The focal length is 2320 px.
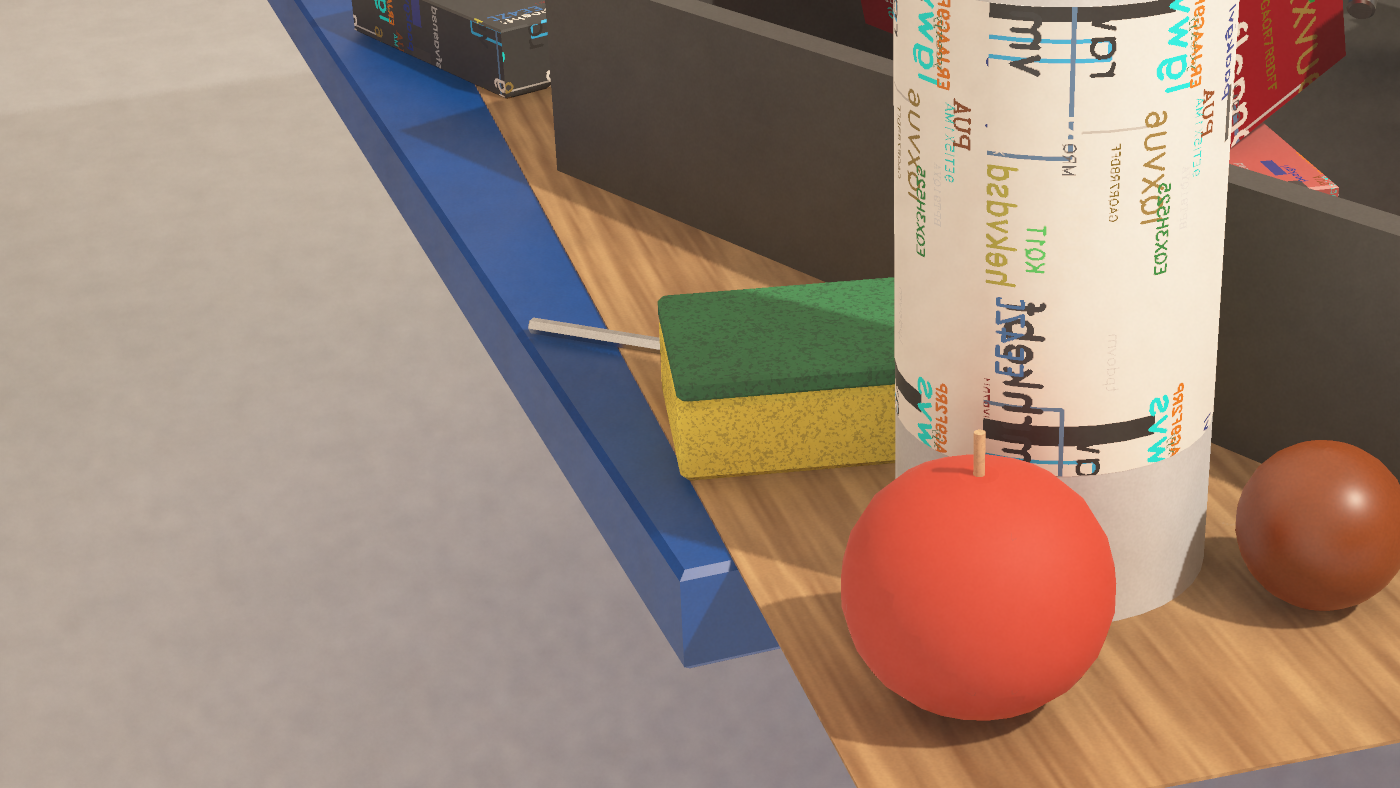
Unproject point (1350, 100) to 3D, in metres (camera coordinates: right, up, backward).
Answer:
(0.241, 0.109, -0.861)

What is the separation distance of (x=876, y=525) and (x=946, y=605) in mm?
26

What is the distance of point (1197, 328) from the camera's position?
0.527 metres

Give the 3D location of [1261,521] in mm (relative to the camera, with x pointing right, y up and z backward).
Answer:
(129, -29, -534)

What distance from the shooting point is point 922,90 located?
50.9 cm

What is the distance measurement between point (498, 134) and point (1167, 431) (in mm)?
405

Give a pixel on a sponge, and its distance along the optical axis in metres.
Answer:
[780, 377], 0.607 metres

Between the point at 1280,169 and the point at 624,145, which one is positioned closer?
the point at 1280,169

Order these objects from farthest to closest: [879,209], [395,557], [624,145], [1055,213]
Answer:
[395,557], [624,145], [879,209], [1055,213]

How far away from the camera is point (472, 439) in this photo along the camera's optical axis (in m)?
2.037

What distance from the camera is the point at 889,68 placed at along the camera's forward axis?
0.688m

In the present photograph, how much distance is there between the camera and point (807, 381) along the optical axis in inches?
23.94

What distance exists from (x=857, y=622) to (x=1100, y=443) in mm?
73

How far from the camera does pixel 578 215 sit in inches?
31.33

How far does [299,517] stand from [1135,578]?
1.444m

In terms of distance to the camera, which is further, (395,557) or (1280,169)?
(395,557)

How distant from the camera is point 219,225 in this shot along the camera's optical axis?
2.524 metres

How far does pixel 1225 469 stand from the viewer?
61.3cm
